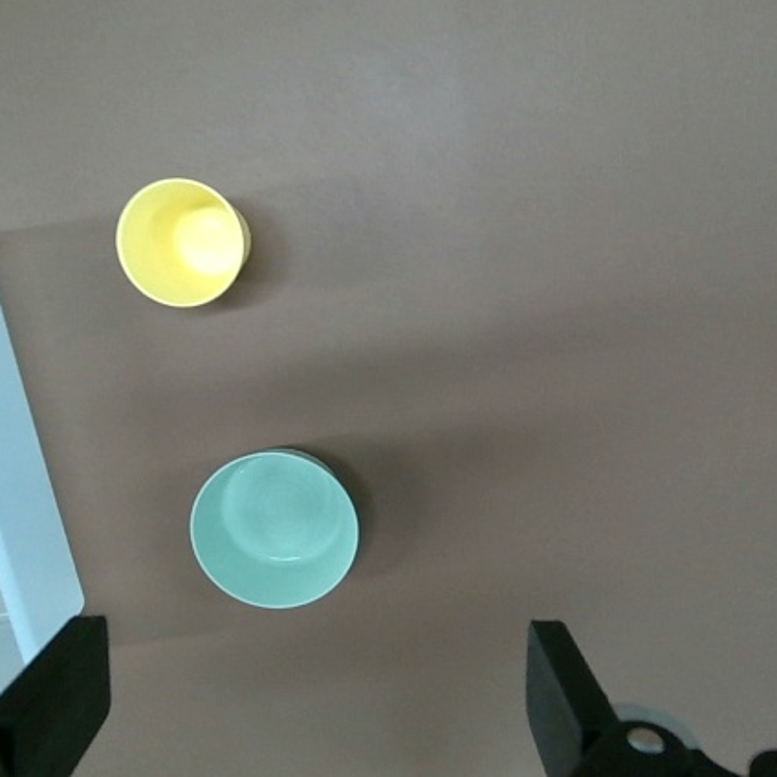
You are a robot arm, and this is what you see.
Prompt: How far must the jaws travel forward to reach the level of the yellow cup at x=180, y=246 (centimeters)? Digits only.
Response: 35.3

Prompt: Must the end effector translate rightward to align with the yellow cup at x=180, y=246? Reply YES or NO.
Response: NO

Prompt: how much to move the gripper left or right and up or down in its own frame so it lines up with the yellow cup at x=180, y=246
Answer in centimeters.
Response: 12.3 left, 11.5 up

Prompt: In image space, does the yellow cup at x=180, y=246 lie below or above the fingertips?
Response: above

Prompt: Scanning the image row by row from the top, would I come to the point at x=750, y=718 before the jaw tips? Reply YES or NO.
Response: NO

